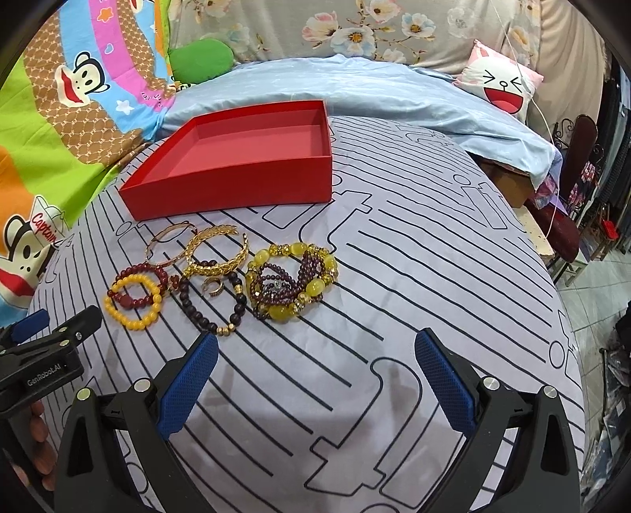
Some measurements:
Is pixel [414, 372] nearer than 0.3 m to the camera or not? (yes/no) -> yes
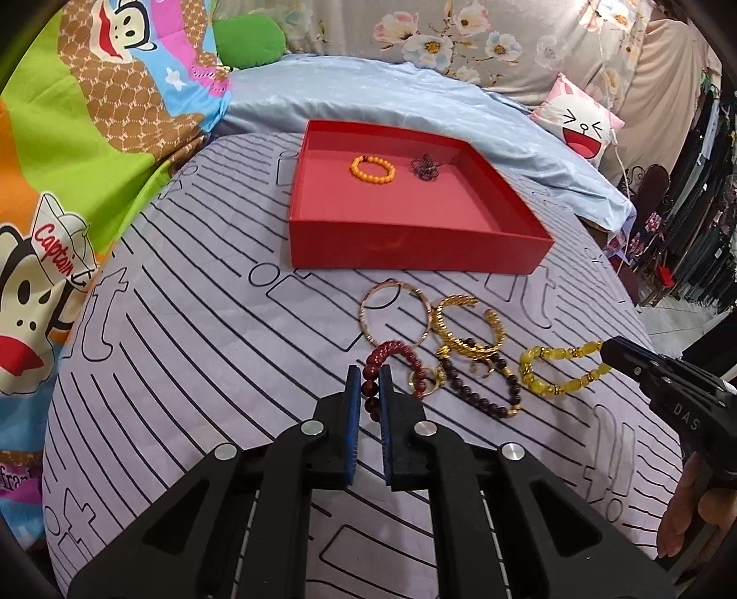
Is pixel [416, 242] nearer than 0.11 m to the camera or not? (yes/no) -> no
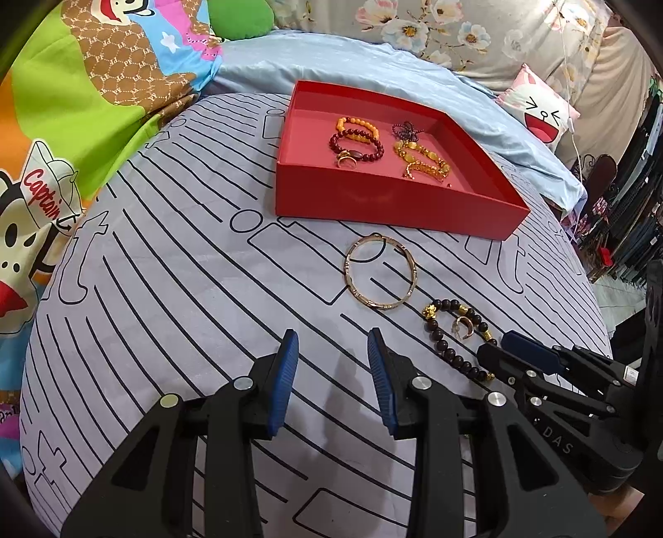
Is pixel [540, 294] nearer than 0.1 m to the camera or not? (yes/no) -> no
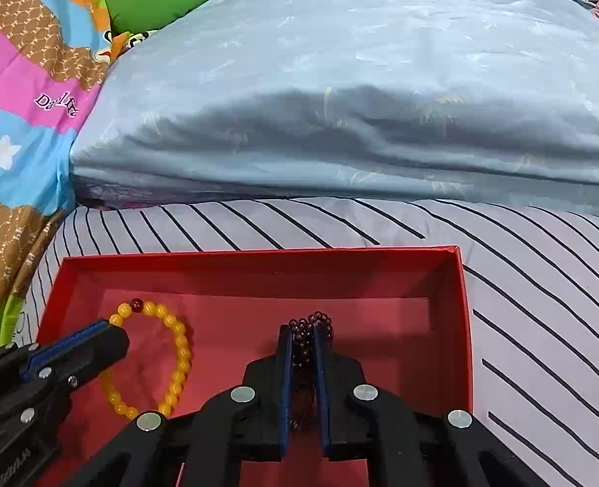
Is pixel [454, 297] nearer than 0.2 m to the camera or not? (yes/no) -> yes
